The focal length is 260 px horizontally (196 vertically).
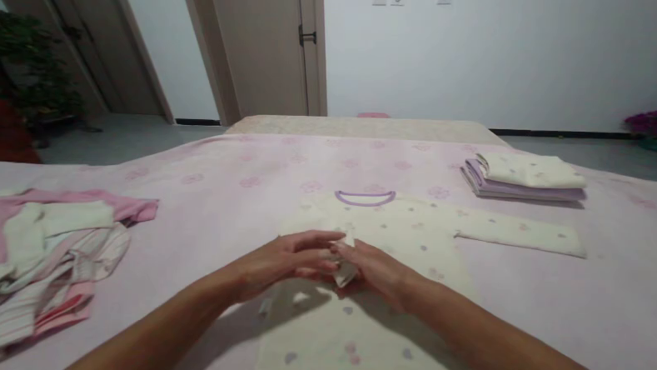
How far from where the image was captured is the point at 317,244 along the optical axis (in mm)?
391

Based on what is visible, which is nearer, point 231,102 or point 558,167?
point 558,167

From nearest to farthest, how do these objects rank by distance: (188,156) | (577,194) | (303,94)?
(577,194), (188,156), (303,94)

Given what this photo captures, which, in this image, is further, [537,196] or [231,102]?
[231,102]

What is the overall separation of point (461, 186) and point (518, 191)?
0.115 metres

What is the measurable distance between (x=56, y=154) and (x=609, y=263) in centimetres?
248.5

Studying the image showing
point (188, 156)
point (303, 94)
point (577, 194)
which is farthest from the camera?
point (303, 94)

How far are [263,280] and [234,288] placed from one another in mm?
28

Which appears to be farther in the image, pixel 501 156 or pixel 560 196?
pixel 501 156

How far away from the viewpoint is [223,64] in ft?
5.949

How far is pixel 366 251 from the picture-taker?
374 mm

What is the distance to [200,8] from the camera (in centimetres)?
148.6

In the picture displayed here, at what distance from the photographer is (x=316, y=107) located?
209.0 centimetres

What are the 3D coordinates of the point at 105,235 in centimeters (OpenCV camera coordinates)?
(-35.9, 9.9, 50.2)

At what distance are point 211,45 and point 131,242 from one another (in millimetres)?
1893

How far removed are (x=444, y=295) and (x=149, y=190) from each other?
2.131 feet

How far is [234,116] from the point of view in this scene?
2.222 m

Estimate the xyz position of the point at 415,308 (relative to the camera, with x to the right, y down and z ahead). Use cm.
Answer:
(9.4, 16.5, 31.4)

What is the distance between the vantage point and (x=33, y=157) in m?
1.717

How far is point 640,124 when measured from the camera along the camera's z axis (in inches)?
66.73

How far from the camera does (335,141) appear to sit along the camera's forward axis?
0.855 m

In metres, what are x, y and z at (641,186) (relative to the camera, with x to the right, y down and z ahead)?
(0.811, 0.012, 0.617)

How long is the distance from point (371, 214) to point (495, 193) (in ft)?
0.928
